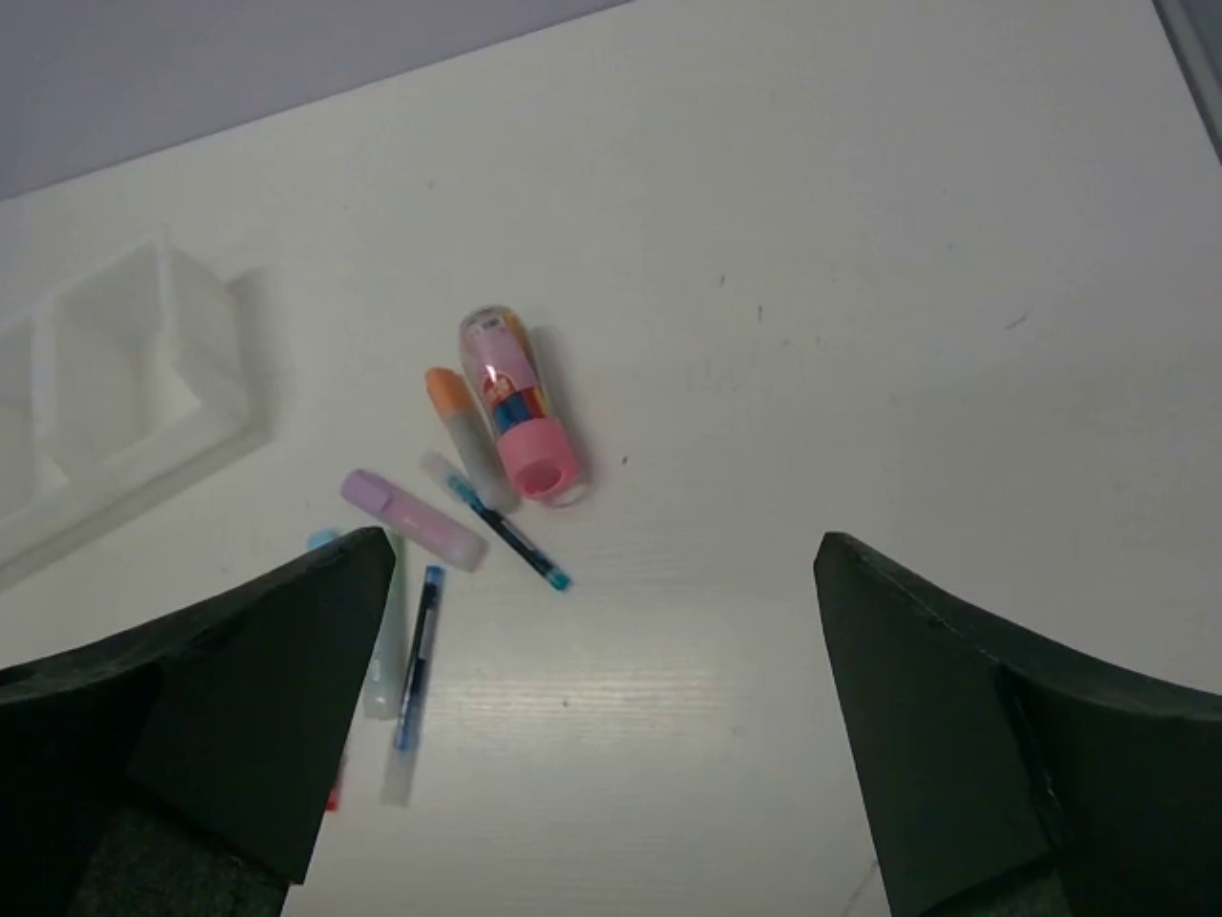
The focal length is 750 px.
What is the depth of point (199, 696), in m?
0.09
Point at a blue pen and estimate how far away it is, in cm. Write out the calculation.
Location: (434, 577)
Edges: (403, 752), (437, 566)
Span in the image = √((437 − 403)² + (752 − 566)²) = 189 px
True span ≈ 11.1 cm
Distance from the camera = focal length × true span / span in the image = 750 × 11.1 / 189 = 44.0 cm
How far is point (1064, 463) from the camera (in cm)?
38.7
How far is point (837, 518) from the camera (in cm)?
41.3
